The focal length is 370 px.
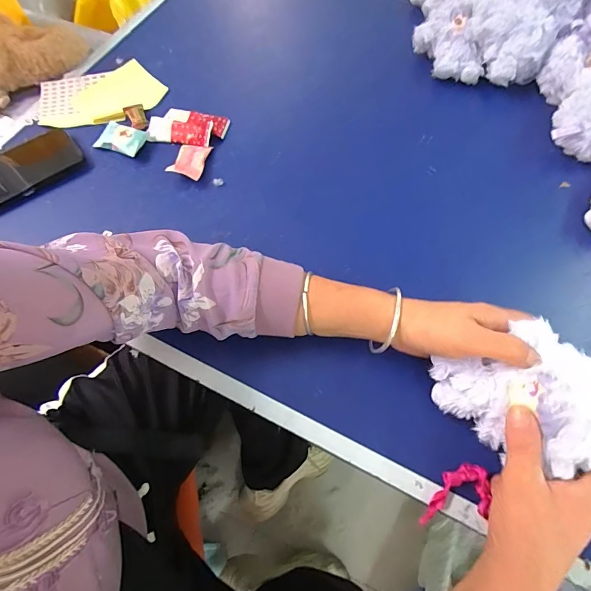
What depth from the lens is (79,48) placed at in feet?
1.906

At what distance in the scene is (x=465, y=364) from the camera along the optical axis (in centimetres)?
32.8

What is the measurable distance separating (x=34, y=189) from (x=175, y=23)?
0.374 meters

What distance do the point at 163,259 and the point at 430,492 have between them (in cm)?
32.1

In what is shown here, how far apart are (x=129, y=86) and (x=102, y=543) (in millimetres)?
580

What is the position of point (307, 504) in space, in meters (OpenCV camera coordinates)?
(0.026, 0.459, 0.818)

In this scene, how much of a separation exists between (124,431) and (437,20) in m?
0.740

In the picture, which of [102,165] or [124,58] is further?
[124,58]

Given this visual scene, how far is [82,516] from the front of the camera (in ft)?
0.910

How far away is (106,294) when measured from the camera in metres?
0.281

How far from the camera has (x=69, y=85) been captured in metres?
0.556

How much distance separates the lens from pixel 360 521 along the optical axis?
79.5 centimetres

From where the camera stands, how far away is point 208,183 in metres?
0.492

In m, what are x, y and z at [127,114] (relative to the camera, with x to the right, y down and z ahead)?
(-0.238, -0.257, 0.528)

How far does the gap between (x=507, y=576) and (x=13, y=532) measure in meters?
0.325

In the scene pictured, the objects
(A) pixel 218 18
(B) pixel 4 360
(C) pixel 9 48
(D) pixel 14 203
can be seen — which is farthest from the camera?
(A) pixel 218 18

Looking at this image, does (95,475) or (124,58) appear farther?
(124,58)

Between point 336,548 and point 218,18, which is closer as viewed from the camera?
point 218,18

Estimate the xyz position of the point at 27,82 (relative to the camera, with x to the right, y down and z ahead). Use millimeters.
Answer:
(-407, -323, 564)

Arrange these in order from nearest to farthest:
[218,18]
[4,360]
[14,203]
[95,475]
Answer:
1. [4,360]
2. [95,475]
3. [14,203]
4. [218,18]

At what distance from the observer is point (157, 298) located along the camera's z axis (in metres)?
0.328

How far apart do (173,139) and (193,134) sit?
30 millimetres

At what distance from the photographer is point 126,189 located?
1.636ft
